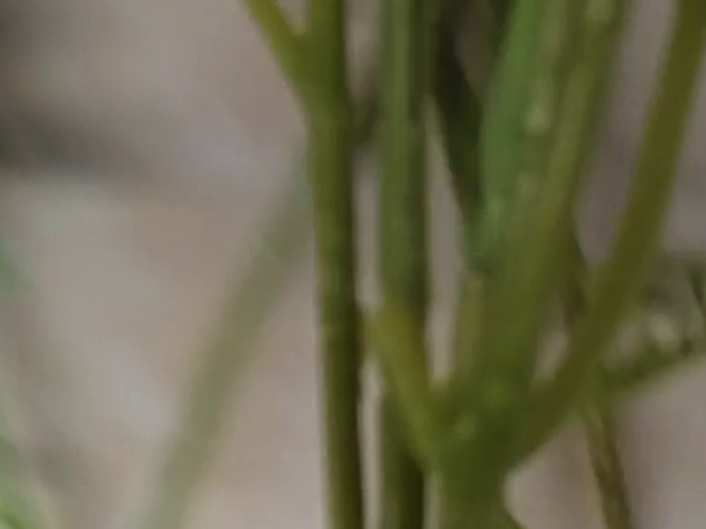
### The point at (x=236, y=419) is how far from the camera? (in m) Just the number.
0.205

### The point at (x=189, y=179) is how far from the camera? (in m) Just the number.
0.210

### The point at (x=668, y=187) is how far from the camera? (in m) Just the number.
0.199

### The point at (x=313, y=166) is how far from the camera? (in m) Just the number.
0.207

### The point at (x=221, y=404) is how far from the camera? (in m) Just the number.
0.205

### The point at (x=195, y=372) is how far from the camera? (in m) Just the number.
0.206

